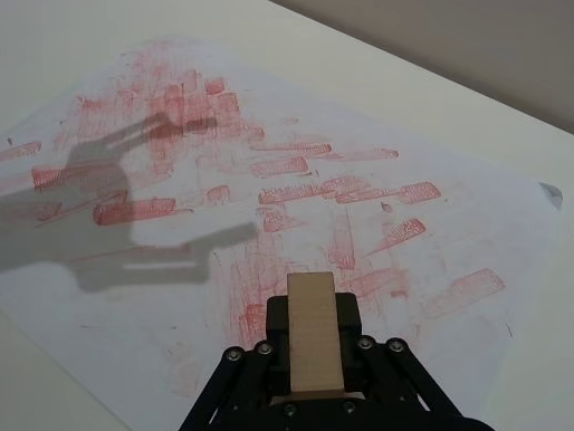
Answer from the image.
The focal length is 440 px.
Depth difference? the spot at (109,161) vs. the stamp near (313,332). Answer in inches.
4.0 inches
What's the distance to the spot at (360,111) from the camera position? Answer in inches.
10.7 inches
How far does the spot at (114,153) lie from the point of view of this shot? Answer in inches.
10.0 inches
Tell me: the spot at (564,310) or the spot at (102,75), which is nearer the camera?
The spot at (564,310)
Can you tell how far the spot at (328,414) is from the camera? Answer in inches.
4.3 inches
